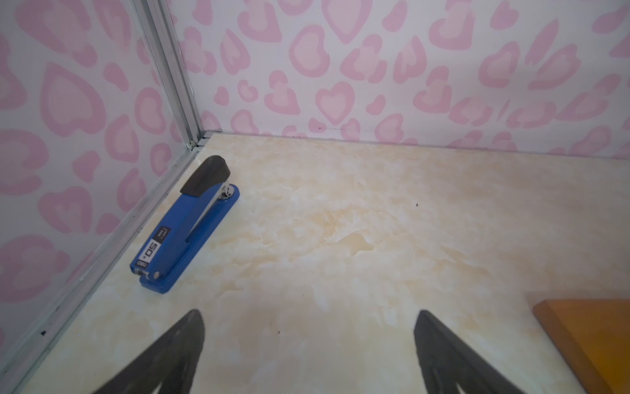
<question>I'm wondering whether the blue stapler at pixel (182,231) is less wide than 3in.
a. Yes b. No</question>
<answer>a</answer>
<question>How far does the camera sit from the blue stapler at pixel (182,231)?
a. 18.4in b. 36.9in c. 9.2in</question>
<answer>c</answer>
